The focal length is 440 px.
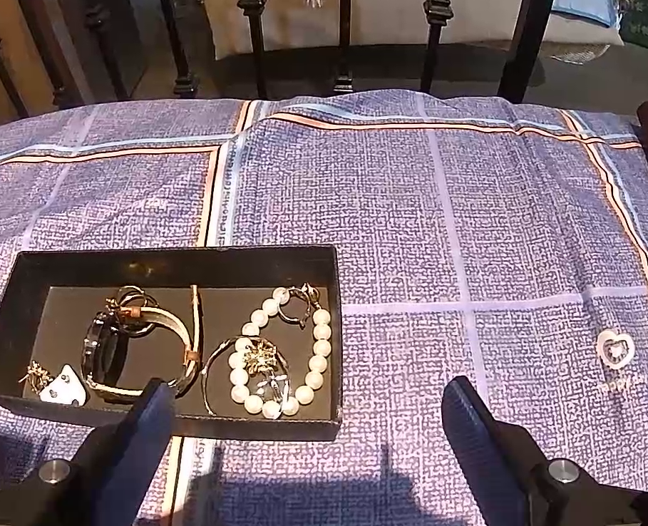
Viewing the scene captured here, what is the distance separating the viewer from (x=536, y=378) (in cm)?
22.7

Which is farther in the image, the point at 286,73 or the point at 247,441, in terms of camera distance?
the point at 286,73

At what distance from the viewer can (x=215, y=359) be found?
9.33 inches

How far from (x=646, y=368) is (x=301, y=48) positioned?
3.118 feet

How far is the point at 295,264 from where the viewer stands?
0.243m

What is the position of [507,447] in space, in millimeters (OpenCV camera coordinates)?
(37, 37, 77)

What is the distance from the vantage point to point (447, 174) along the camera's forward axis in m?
0.307

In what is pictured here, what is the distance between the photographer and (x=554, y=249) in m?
0.267

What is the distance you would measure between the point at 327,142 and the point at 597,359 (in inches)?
9.60

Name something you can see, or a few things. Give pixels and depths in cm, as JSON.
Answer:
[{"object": "watch", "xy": [106, 353], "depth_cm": 21.8}]

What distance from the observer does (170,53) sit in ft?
4.270

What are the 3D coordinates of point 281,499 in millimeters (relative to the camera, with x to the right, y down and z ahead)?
(-21, 119, 197)

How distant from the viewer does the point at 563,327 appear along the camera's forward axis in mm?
243

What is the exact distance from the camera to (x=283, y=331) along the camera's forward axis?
0.247m

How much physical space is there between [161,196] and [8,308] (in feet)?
0.422

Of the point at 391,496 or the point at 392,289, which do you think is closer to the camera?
the point at 391,496

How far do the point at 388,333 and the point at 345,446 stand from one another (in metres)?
0.069

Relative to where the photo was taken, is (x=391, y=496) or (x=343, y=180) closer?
(x=391, y=496)
